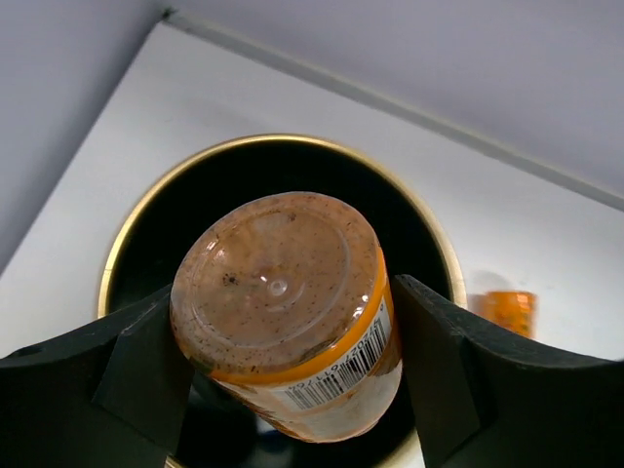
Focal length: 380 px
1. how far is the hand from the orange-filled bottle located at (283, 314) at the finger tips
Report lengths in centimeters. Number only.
5.0
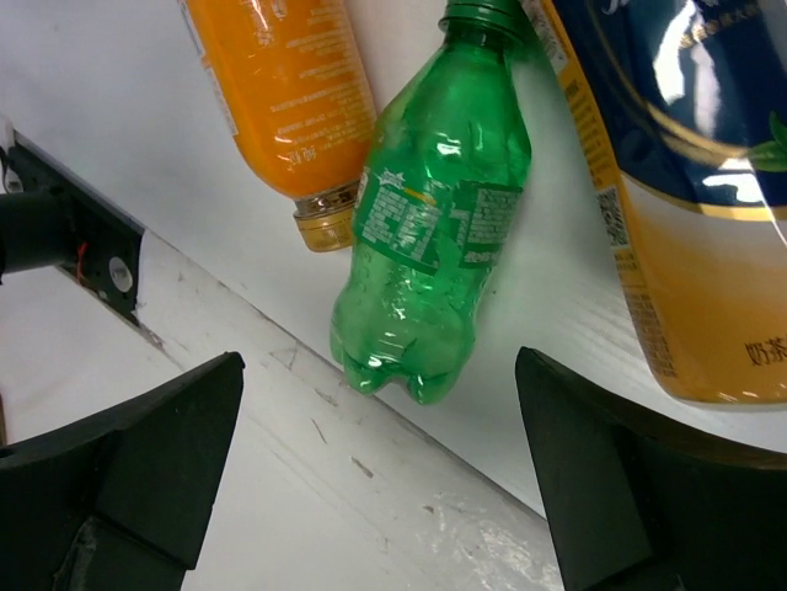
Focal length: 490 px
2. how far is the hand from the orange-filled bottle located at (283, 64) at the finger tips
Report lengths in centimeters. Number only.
11.8
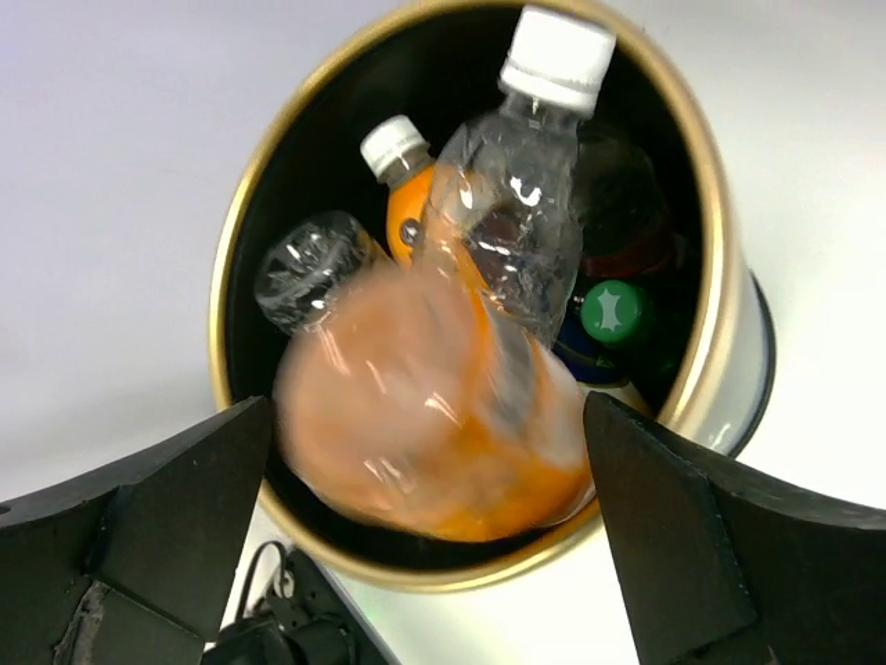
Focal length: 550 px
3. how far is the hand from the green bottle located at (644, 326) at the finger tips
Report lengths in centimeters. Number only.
14.3
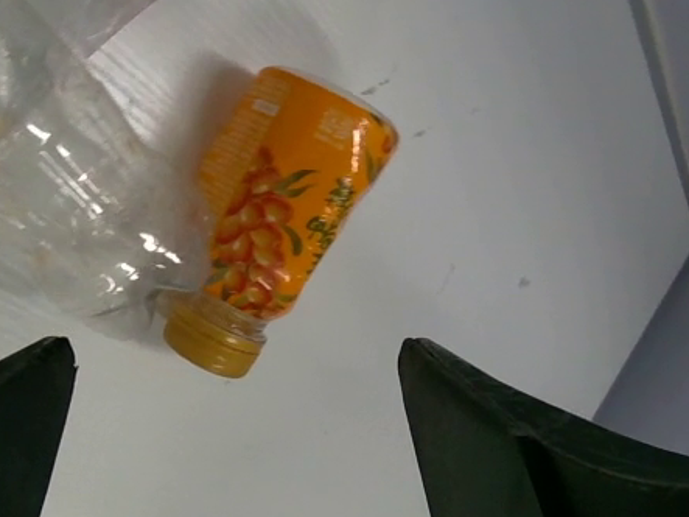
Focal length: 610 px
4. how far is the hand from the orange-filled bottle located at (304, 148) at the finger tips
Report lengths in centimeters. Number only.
9.1
